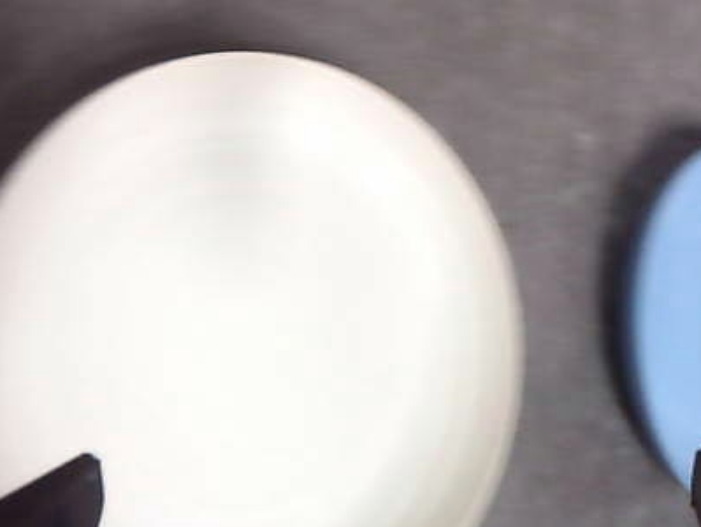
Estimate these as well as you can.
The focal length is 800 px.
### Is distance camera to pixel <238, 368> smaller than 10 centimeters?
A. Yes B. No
B

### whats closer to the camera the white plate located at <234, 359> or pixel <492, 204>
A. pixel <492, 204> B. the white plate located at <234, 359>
B

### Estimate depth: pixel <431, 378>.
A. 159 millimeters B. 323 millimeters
B

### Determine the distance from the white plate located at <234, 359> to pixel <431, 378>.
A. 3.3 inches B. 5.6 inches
A

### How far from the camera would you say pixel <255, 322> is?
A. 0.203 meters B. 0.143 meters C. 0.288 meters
C

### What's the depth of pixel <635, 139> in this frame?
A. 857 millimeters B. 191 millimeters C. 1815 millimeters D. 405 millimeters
D

